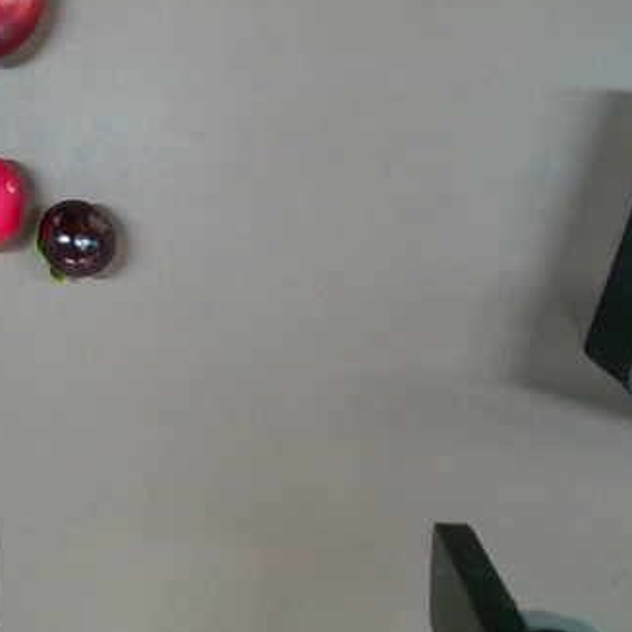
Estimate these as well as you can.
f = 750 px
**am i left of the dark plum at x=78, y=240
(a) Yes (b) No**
(b) No

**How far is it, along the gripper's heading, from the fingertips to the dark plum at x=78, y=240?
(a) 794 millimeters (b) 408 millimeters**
(b) 408 millimeters

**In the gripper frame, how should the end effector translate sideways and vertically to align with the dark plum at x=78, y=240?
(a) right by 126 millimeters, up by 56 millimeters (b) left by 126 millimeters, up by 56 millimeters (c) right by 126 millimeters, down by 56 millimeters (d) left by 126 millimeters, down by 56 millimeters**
(b) left by 126 millimeters, up by 56 millimeters

